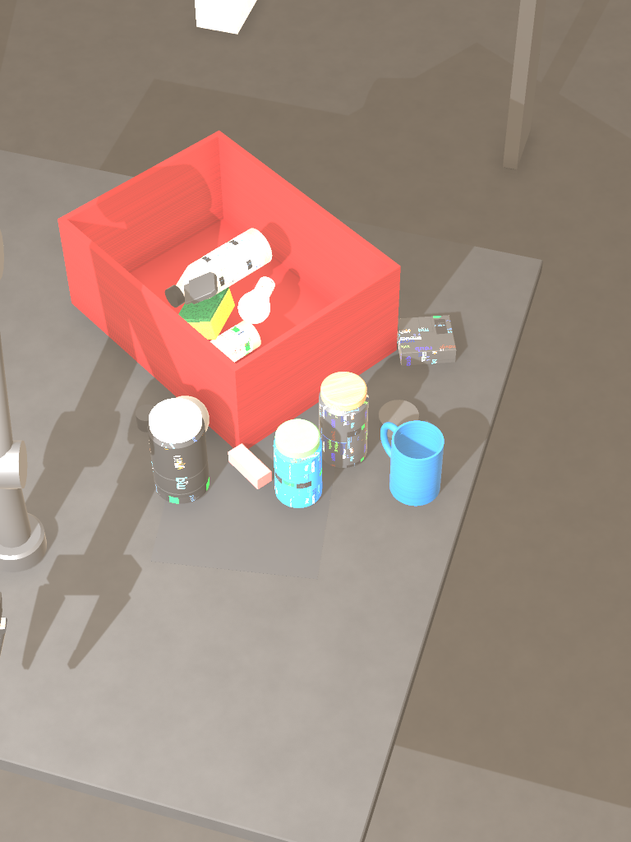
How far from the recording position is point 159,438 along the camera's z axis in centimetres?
208.6

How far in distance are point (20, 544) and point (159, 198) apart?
614 millimetres

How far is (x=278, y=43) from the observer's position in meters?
4.210

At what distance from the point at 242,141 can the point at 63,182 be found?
1379mm

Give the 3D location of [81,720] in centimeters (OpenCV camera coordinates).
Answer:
(-28.6, 36.6, 196.3)

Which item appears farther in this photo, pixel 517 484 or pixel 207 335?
pixel 517 484

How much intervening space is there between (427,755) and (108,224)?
1.112 m

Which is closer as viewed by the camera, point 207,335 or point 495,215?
point 207,335

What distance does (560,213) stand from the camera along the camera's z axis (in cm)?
376.8

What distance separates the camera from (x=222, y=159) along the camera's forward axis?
8.065ft

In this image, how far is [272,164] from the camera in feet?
12.764

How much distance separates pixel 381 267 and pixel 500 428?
1132 mm

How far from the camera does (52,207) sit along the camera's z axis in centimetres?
258.0

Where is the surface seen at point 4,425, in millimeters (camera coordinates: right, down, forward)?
(-379, 6, 1957)

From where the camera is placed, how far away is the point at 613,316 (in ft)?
11.633

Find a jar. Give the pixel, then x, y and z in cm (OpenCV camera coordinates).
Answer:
[343,419], at (3.8, -0.2, 213.8)

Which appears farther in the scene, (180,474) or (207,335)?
(207,335)

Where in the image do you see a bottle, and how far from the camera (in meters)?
(226, 264), 2.317 meters

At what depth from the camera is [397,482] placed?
7.083 ft
